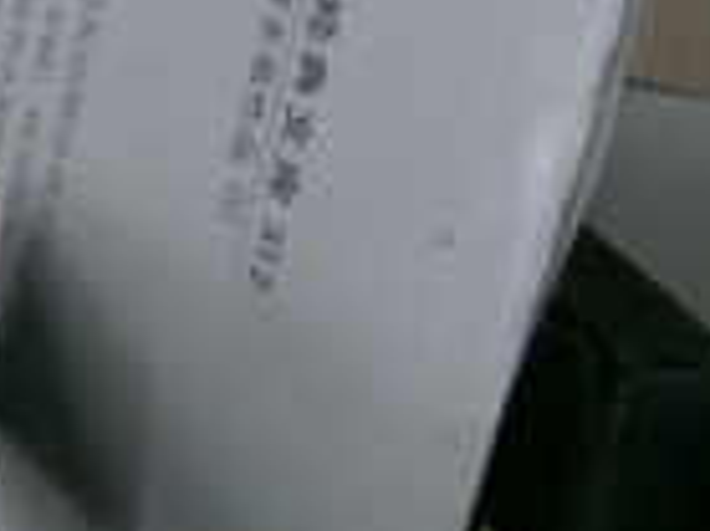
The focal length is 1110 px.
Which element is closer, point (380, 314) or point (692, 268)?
point (380, 314)

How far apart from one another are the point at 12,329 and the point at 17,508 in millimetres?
18

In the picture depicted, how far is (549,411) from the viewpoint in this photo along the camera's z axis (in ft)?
0.28

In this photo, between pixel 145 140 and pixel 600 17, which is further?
pixel 145 140

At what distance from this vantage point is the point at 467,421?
76 mm

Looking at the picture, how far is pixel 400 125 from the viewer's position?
0.256 feet

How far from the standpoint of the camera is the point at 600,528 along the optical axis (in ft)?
0.26

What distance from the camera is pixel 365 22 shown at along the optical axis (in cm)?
8.0

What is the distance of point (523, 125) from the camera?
0.238ft

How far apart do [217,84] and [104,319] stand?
0.02 m

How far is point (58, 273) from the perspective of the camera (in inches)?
4.02

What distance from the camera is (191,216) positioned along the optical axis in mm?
90

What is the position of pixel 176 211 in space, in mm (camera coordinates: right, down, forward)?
(-15, -4, 91)

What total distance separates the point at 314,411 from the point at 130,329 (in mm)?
20

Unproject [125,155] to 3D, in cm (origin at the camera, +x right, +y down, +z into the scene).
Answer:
(-2.0, -1.0, 9.5)

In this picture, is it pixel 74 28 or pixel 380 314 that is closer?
pixel 380 314

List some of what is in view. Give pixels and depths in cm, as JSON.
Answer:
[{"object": "raised white cover", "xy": [252, 99], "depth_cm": 8.7}]
